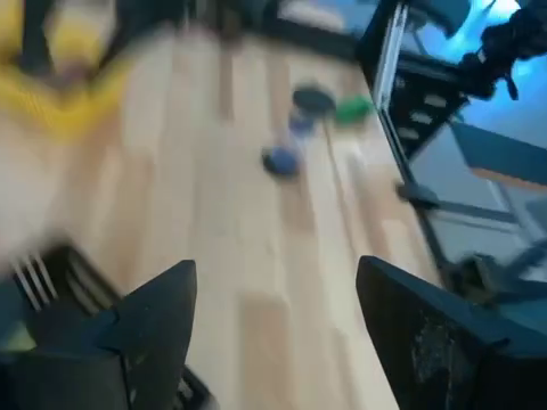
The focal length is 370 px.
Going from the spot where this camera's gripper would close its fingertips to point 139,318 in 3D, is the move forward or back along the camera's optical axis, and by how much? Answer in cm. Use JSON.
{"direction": "back", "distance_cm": 4.3}

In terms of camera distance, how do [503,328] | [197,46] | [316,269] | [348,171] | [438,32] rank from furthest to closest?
[438,32] → [197,46] → [348,171] → [316,269] → [503,328]

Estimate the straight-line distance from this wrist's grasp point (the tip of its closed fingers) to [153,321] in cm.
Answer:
4.9

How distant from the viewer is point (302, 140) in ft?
1.325

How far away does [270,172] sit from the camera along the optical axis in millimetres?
431

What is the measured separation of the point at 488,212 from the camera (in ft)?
6.369

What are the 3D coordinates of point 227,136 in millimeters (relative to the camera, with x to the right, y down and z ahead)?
(-56, -83, 443)

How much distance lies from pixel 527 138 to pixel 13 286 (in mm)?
3106

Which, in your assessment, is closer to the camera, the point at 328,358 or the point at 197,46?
the point at 328,358

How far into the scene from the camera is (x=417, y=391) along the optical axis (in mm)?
79

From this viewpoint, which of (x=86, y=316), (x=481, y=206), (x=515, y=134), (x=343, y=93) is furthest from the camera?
(x=515, y=134)

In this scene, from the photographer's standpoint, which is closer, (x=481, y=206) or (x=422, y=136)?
(x=422, y=136)

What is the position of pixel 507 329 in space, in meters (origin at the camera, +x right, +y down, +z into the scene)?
(0.041, 0.022, 0.067)

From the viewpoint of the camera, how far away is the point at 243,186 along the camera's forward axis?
40.4 cm

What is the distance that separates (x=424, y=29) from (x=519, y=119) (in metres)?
1.196

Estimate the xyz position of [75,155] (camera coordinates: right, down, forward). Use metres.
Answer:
(-0.198, -0.050, 0.354)

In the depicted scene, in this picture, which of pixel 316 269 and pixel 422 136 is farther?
pixel 422 136

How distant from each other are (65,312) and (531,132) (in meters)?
3.171

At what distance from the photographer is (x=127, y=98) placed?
425mm

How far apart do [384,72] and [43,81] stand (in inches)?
18.77

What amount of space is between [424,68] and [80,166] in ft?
1.995

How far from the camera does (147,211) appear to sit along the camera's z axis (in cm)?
34.5

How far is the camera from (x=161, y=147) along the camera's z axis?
398 mm

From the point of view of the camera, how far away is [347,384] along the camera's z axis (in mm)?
311

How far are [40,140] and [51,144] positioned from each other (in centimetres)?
1.1

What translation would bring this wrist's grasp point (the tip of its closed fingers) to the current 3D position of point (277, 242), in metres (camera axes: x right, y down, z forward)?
(0.001, 0.017, 0.265)

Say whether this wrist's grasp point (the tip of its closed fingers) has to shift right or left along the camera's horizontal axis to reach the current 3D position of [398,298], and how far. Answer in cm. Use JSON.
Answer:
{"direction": "right", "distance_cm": 2.6}
